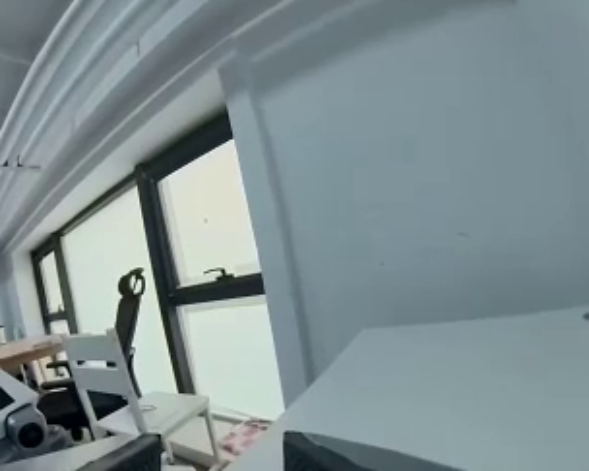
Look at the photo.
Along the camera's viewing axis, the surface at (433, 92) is 83.1 cm out.
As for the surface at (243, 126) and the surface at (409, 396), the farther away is the surface at (243, 126).
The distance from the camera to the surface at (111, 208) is 193.0 cm.
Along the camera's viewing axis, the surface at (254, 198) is 104.6 cm out.
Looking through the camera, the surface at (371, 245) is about 91.0 cm away.
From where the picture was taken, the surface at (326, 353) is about 95.9 cm away.
